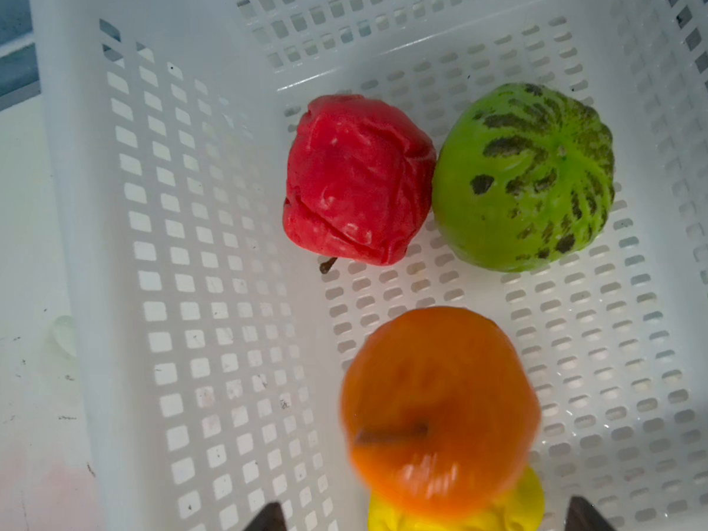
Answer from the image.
(1) If we cropped this photo down to only its right half, would the part of the white basket at column 76, row 229 still be in it?
(1) yes
(2) no
Solution: (2)
(2) Which vertical edge of the frame is the closest one to the white basket at column 76, row 229, right or left?
(1) left
(2) right
Solution: (1)
